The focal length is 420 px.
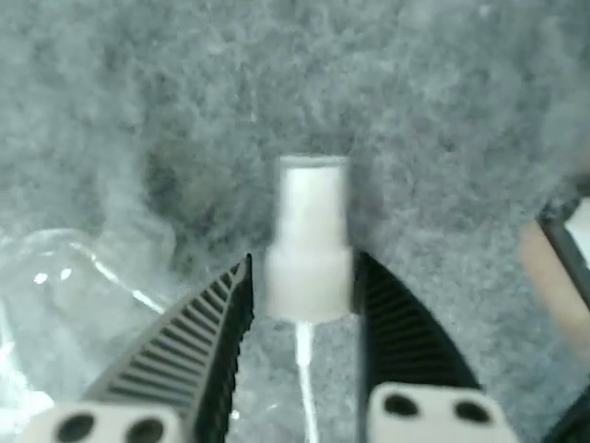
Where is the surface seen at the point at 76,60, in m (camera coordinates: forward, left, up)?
(0.106, 0.056, 0.041)

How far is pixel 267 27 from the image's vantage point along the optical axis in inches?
4.01

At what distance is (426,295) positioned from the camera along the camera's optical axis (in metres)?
0.129

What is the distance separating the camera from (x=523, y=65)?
0.102 meters

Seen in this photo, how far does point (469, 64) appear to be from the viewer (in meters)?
0.103

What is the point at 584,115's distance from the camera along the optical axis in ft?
0.347

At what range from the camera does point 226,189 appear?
0.390ft

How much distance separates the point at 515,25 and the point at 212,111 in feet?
0.253

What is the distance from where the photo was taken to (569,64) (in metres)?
0.101

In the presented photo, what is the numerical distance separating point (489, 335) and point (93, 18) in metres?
0.143

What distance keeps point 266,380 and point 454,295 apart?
69 millimetres

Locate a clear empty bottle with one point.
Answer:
[64, 295]

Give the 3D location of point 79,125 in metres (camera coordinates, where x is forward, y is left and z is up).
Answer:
(0.113, 0.058, 0.027)

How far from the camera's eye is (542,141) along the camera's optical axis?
109 millimetres

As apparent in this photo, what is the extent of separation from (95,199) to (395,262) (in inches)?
3.56
